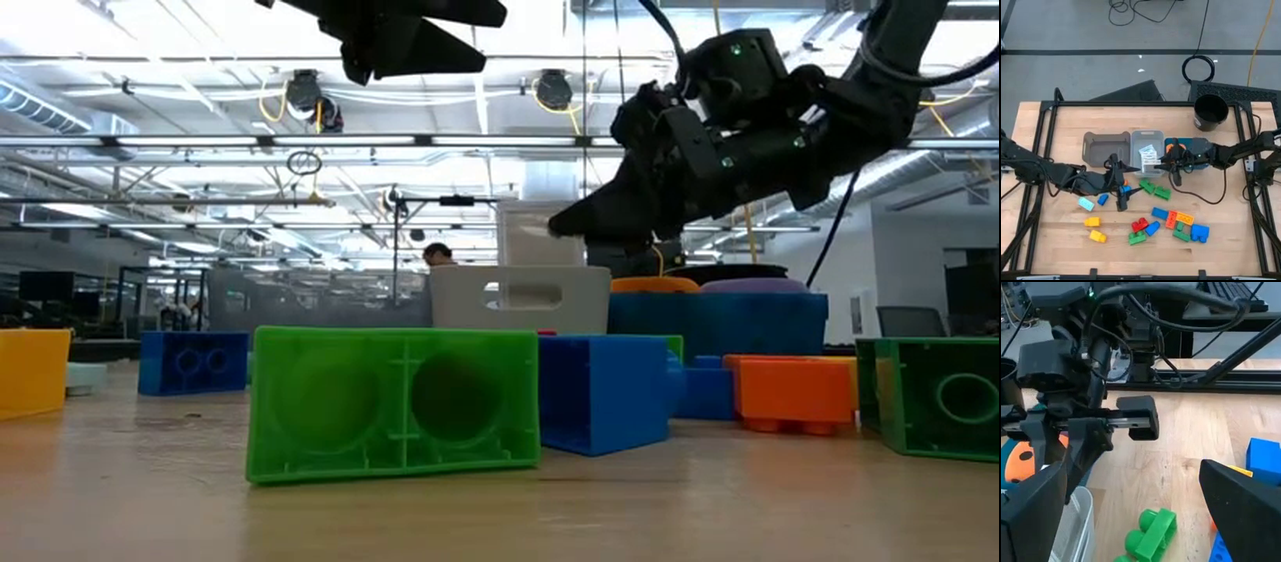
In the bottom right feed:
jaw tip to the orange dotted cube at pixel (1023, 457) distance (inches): 10
